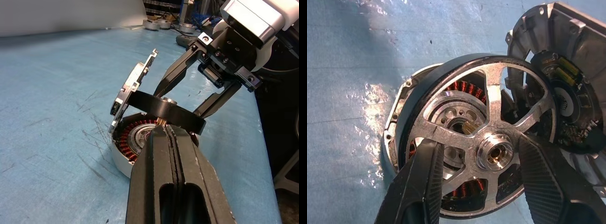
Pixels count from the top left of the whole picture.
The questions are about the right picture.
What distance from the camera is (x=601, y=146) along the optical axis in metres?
0.092

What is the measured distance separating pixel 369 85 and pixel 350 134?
0.038m

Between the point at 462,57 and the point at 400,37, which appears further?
the point at 400,37

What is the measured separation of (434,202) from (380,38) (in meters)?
0.139

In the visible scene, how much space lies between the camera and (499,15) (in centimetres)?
22.1

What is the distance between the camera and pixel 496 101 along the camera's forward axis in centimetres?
8.7

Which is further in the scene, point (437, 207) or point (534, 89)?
point (534, 89)

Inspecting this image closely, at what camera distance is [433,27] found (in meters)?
0.184

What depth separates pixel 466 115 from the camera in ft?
0.327

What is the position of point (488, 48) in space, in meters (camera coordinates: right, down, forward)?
(0.032, -0.062, 0.202)

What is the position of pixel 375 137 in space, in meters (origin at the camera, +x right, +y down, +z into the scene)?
(-0.056, 0.017, 0.139)

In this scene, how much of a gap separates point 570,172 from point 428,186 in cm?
4.5

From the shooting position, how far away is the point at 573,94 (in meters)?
0.098

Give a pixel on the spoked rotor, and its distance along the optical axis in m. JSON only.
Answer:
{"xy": [485, 142], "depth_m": 0.089}

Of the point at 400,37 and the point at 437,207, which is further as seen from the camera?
the point at 400,37

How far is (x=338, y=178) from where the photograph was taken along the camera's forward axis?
0.124m

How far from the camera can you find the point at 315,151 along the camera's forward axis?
0.405 feet

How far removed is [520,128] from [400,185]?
58 mm
